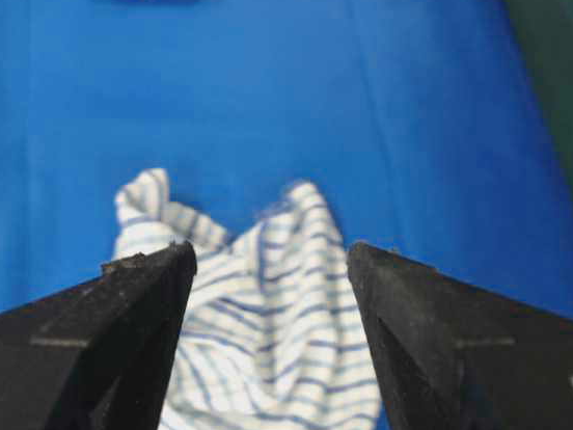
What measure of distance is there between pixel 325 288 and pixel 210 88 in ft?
0.635

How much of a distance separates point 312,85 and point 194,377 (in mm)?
262

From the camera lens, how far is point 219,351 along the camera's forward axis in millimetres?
431

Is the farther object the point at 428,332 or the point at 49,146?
the point at 49,146

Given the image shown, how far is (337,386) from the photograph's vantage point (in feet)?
1.446

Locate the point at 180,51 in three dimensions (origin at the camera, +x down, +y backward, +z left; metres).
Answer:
(-0.134, -0.555, 0.087)

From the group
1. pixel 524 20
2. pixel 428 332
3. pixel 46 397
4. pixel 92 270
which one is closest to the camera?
pixel 46 397

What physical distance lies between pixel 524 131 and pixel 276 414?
12.56 inches

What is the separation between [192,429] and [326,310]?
0.376 ft

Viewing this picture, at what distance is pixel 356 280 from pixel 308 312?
293 mm

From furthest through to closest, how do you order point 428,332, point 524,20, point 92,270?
point 524,20, point 92,270, point 428,332

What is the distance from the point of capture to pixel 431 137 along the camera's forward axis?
55.3 centimetres

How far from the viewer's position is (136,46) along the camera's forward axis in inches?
21.69

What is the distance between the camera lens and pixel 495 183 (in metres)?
0.541

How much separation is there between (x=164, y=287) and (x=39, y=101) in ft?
1.423

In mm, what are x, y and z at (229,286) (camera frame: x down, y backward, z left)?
(45, -427, 36)

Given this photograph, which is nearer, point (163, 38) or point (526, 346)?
point (526, 346)

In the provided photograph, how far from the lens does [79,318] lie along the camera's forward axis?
3.90 inches

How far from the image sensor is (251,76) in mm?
555

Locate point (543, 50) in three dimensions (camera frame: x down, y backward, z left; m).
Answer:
(-0.143, -0.595, -0.224)

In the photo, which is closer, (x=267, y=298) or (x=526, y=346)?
(x=526, y=346)

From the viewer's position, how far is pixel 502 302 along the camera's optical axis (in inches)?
4.29

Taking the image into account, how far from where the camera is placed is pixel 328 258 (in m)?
0.477
